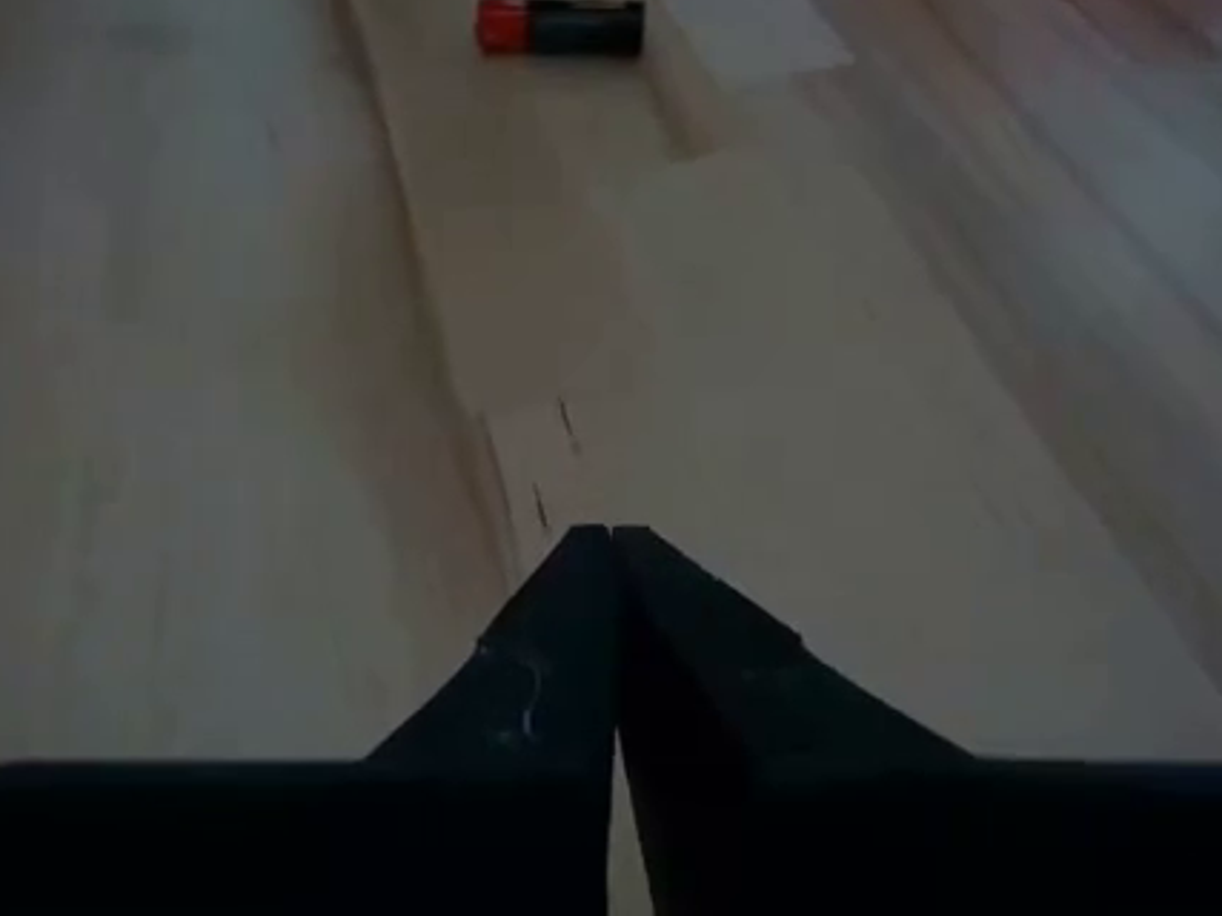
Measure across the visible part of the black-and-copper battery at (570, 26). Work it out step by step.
Actual size ≈ 4.8 cm
Edges: (476, 24), (645, 29)
Size in pixels = √((645 − 476)² + (29 − 24)²) = 169 px
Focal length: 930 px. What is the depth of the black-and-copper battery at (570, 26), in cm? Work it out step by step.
Depth = focal length × actual size ÷ size in pixels = 930 × 4.8 ÷ 169 = 26.4 cm
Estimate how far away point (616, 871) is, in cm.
14.3
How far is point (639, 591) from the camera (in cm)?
8.5
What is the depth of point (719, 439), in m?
0.189
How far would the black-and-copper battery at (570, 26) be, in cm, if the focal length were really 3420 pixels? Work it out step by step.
Depth = focal length × actual size ÷ size in pixels = 3420 × 4.8 ÷ 169 = 97.1 cm
